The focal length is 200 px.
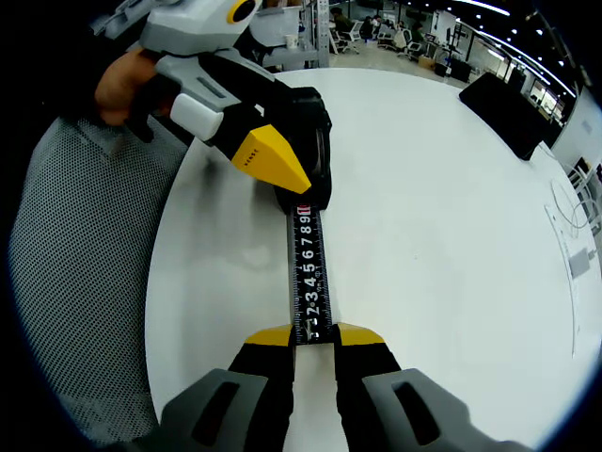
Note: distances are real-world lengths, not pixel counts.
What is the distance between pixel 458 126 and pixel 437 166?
0.522 feet

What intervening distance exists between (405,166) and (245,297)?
19.8 cm

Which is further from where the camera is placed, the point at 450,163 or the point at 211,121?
the point at 450,163

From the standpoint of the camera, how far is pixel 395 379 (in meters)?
0.05

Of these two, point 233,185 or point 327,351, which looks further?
point 233,185

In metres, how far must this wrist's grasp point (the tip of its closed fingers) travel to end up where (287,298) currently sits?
0.03

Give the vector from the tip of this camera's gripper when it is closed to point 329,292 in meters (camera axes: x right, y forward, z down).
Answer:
(0.010, 0.009, -0.019)

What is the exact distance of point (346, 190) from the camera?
0.17 meters

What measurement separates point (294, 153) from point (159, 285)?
0.16 m

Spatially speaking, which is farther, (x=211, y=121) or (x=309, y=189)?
(x=309, y=189)

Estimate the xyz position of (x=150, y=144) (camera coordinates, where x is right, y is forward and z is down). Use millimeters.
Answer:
(-218, 189, -119)

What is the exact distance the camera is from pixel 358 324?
0.12 m

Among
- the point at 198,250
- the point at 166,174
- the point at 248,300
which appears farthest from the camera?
the point at 166,174

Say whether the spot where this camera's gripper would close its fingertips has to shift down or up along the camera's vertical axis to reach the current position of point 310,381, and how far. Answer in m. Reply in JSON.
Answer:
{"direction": "down", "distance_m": 0.037}

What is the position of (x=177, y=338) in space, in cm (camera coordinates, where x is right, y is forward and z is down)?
(-10.7, 11.9, 8.7)

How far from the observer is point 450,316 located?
11.6 cm

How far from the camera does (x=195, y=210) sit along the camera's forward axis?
0.583 feet

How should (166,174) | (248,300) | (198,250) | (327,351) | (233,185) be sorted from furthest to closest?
(166,174), (233,185), (198,250), (248,300), (327,351)

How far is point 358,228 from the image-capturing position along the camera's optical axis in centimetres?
15.7

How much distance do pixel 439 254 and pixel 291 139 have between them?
145 millimetres

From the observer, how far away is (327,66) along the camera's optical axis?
2.222ft

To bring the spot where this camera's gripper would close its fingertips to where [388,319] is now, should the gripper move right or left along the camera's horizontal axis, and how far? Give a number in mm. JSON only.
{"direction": "right", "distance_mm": 51}

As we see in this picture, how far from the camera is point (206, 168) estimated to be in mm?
207

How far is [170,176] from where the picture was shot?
220 millimetres

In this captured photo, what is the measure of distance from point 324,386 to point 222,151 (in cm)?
16.4

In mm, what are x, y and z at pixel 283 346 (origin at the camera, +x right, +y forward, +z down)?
(-12, 81, 53)

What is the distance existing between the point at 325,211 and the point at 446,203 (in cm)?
12.2
